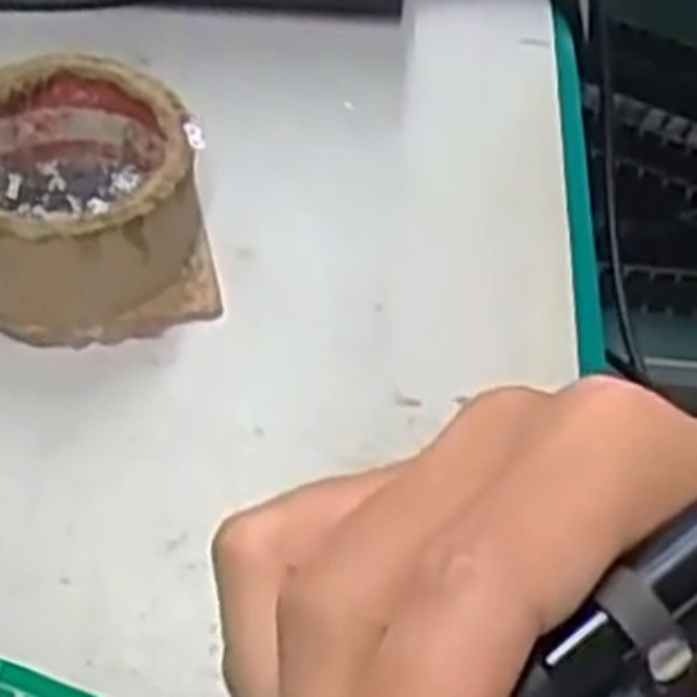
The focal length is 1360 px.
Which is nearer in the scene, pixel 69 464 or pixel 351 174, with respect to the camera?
pixel 69 464

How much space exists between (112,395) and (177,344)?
0.089ft

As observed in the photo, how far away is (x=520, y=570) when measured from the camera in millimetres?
196

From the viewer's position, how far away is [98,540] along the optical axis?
361 mm

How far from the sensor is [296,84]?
19.52 inches

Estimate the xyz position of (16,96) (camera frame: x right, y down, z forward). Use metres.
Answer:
(-0.106, -0.080, 0.429)

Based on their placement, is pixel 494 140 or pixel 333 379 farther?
pixel 494 140

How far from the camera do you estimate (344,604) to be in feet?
0.699

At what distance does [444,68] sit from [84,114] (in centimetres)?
13.9

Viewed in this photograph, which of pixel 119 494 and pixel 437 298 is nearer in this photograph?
pixel 119 494

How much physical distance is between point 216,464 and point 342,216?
0.382 ft

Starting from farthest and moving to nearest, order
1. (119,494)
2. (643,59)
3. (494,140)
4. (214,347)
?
(643,59), (494,140), (214,347), (119,494)

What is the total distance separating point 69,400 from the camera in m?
0.393

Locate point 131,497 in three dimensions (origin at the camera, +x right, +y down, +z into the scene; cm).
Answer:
(-5.9, 4.1, 37.1)

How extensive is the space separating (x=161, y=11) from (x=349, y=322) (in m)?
0.168

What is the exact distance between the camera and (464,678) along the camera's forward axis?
0.609 feet

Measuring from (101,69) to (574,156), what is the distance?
165 millimetres

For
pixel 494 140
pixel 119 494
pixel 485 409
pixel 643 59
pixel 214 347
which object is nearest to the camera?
pixel 485 409

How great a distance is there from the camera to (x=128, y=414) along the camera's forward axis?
390 mm

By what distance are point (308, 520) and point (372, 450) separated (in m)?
0.157

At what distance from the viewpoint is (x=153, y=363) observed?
40.6 centimetres

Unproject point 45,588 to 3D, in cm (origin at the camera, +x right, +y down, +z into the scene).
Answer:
(-7.8, 6.2, 35.1)

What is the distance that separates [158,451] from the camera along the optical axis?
0.381m
